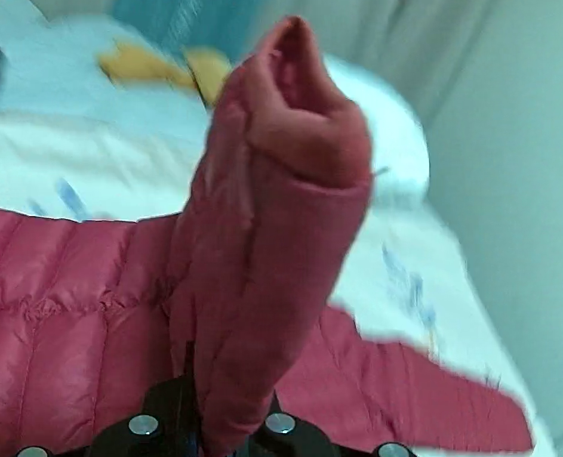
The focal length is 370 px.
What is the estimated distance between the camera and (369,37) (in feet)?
4.118

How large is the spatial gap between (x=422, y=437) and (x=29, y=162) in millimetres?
658

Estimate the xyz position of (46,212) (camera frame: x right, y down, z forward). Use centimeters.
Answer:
(-29.0, -2.6, 39.2)

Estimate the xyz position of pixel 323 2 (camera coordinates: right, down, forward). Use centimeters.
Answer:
(18.7, -80.6, 114.0)

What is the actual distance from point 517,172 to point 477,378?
888 mm

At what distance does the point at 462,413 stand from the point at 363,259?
1.112ft

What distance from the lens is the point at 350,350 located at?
412 millimetres

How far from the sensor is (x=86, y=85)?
620mm

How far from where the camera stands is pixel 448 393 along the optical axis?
1.511ft

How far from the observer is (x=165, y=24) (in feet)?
3.542

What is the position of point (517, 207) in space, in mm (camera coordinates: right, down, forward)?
(837, -91, 1096)

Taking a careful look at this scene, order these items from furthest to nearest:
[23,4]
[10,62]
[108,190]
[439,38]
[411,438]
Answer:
[439,38] → [23,4] → [10,62] → [108,190] → [411,438]

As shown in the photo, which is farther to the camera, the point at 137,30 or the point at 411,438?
the point at 137,30

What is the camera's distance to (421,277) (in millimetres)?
762

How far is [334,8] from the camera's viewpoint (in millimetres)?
1161

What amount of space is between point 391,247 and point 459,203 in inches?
28.25

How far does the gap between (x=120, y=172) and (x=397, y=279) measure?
21.32 inches

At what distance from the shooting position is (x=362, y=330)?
1.673 feet

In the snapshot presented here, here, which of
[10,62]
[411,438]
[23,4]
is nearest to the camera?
[411,438]

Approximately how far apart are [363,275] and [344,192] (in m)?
0.609

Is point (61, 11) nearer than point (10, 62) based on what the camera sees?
No

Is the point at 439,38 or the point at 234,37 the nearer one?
the point at 234,37

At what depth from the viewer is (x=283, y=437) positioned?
0.071m
